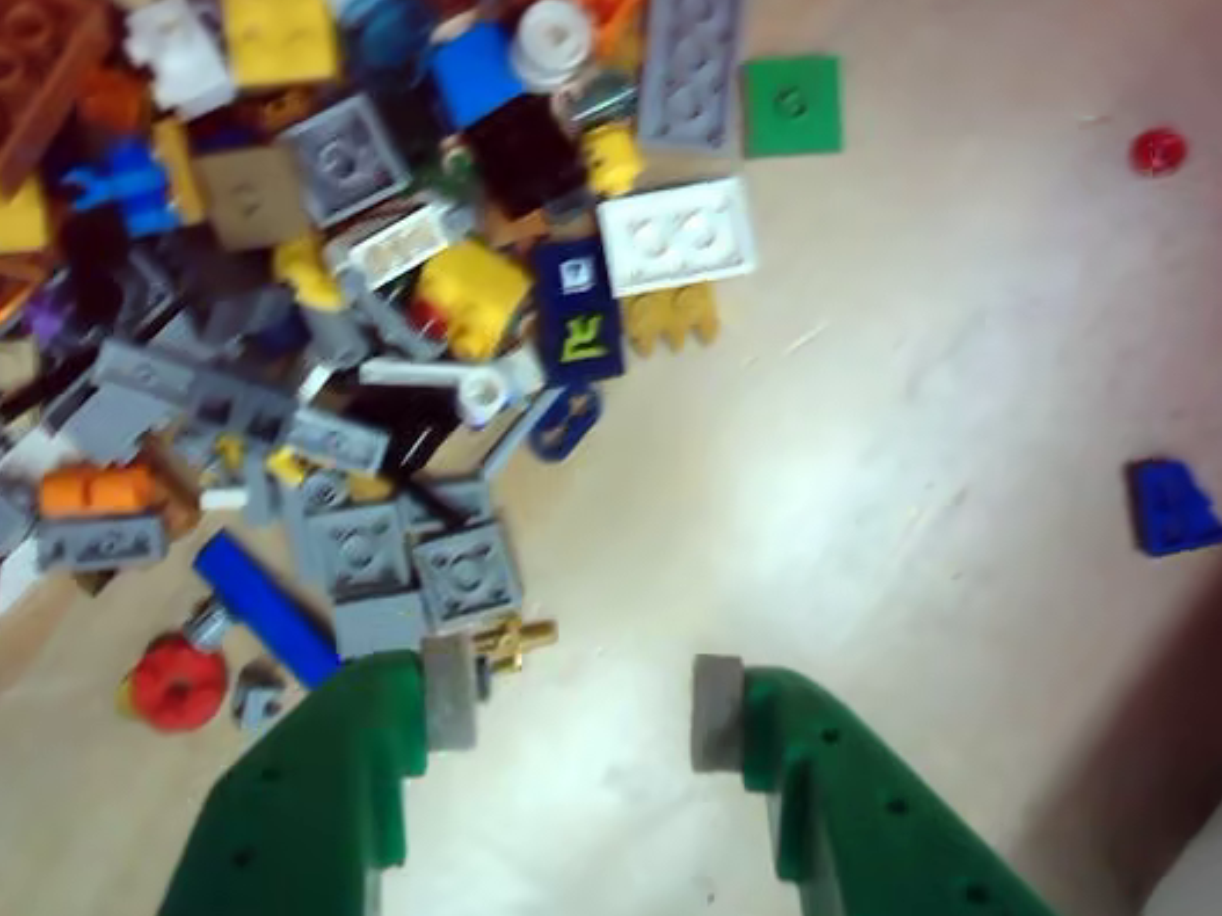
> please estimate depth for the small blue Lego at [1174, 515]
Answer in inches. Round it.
Looks like 6 in.
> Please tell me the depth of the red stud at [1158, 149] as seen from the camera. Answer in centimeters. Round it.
That's 14 cm.
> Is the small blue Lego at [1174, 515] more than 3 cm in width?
No
